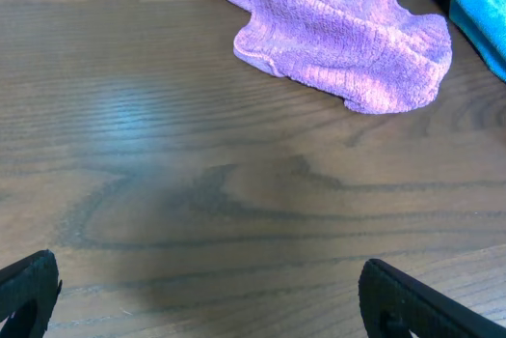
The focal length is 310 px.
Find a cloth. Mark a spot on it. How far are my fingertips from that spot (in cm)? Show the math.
Where the fingertips would meet: at (206, 281), depth ≈ 9.5 cm
Cloth: at (345, 47), depth ≈ 25.1 cm
Forward = object depth - fingertip depth = 25.1 - 9.5 = 15.6 cm
Right of the fingertips ≈ 11.2 cm
Down from the fingertips ≈ -13.1 cm
Straight-line distance = √(forward² + right² + down²) = √(15.6² + 11.2² + (-13.1)²) = 23.2 cm
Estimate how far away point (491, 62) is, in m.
0.318
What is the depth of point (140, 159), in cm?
22.6
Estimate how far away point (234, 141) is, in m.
0.244
